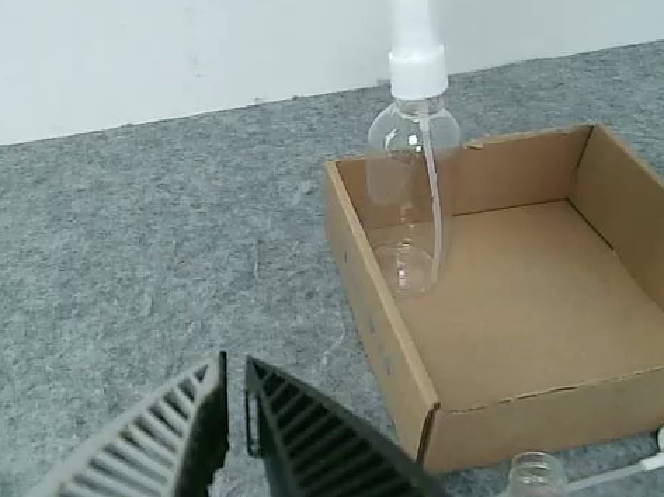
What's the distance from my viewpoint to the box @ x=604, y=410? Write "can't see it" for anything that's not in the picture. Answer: approx. 28.5 cm
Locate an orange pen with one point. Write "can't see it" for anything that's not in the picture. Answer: can't see it
